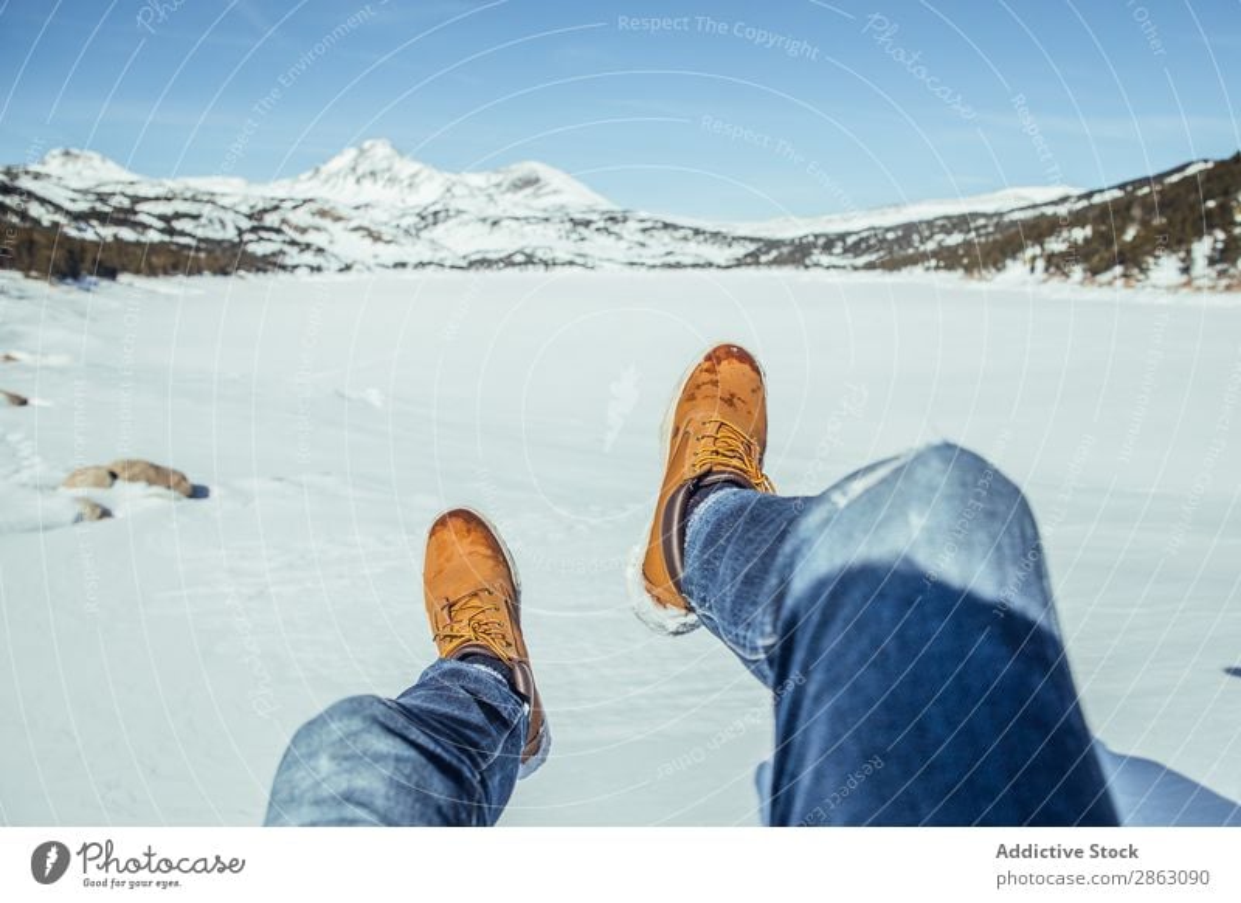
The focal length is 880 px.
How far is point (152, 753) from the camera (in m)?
0.61
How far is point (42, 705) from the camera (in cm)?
63.6
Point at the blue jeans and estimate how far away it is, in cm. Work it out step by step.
Position in the image: (832, 649)
Opposite edges: (280, 767), (1055, 624)
Size in the image = √((1055 − 280)² + (767 − 624)²) = 788 px
Real size ≈ 43.6 cm
Depth = focal length × real size ÷ size in the image = 880 × 43.6 ÷ 788 = 48.7 cm
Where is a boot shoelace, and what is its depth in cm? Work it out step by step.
Position in the image: (731, 453)
Opposite edges: (703, 433), (774, 486)
Size in the image = √((774 − 703)² + (486 − 433)²) = 89 px
Real size ≈ 8.4 cm
Depth = focal length × real size ÷ size in the image = 880 × 8.4 ÷ 89 = 83.1 cm
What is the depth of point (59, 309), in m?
1.11
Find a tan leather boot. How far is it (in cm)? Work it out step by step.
Position in the image: (701, 463)
Opposite edges: (661, 627), (742, 348)
Size in the image = √((742 − 661)² + (627 − 348)²) = 291 px
Real size ≈ 28.3 cm
Depth = focal length × real size ÷ size in the image = 880 × 28.3 ÷ 291 = 85.6 cm
